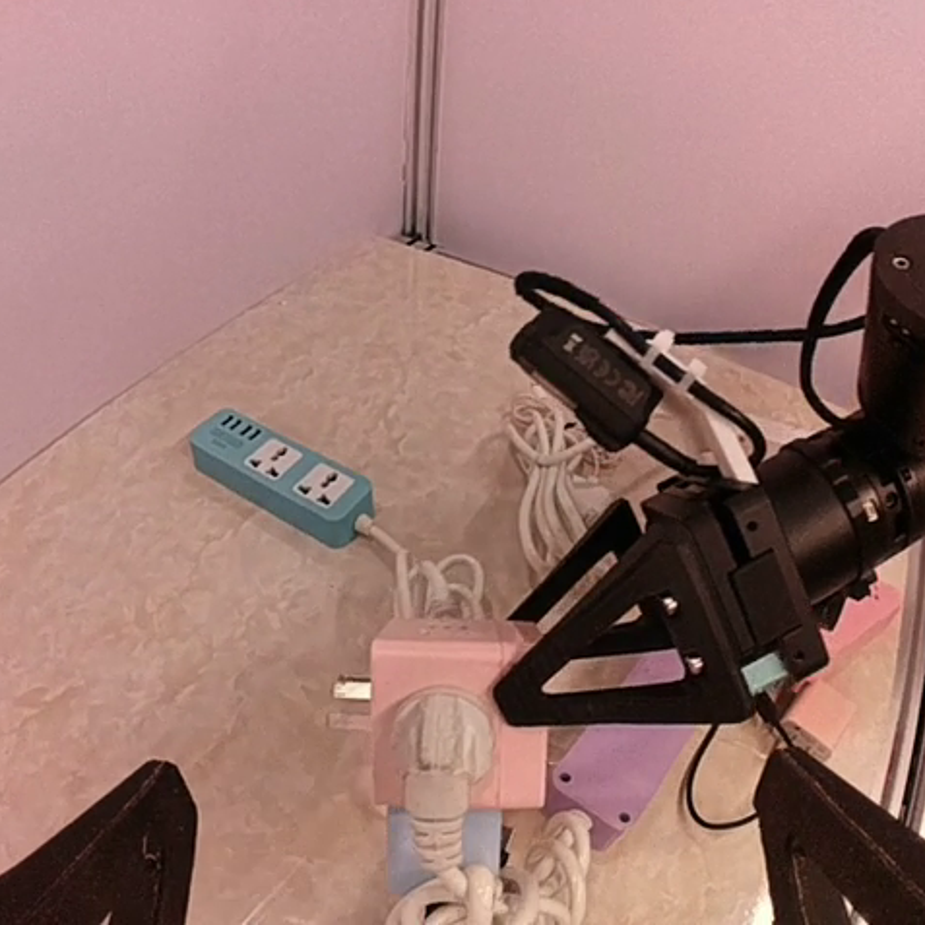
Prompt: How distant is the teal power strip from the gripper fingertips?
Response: approx 41.4 cm

